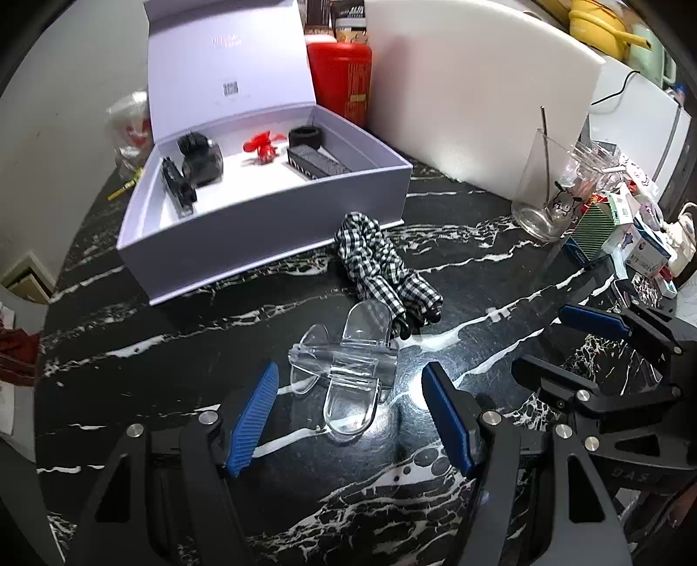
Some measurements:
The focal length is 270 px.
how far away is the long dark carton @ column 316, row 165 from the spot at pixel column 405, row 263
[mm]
138 millimeters
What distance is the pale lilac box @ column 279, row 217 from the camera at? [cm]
17 centimeters
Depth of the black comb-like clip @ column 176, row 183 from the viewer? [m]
0.21 meters
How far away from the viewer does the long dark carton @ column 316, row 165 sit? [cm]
25 centimeters
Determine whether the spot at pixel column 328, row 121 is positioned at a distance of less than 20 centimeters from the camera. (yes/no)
no
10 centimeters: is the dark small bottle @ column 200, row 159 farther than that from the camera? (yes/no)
yes
